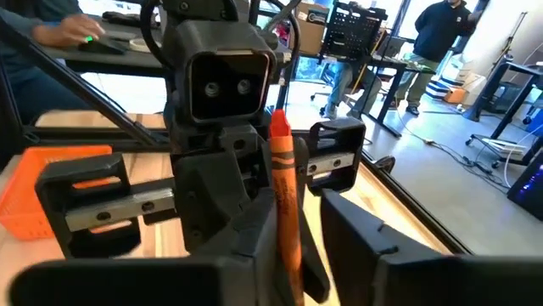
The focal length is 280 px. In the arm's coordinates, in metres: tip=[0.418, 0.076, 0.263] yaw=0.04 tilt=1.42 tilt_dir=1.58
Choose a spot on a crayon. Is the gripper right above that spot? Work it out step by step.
Crayon: pixel (284, 200)
Where the gripper would land: (296, 223)
Offset right in the picture ≈ -0.008 m
Offset up in the picture ≈ -0.005 m, after correcting for the viewing angle (in raw pixels, the point is above the landing spot)
Picture right, in the arm's axes = (cos(yaw), sin(yaw)) = (cos(0.04), sin(0.04)) = (0.999, 0.040)
Picture up, in the arm's axes = (-sin(yaw), cos(yaw)) = (-0.040, 0.999)
Move = offset right * picture right + offset up * picture up = -0.008 * (0.999, 0.040) + (-0.005) * (-0.040, 0.999) = (-0.008, -0.005) m
New position = tip + move = (0.418, 0.076) + (-0.008, -0.005) = (0.410, 0.071) m
Length of the move = sqrt((-0.008)^2 + (-0.005)^2) = 0.009 m
Lined up (within 0.02 m)? 0.009 < 0.02, so yes
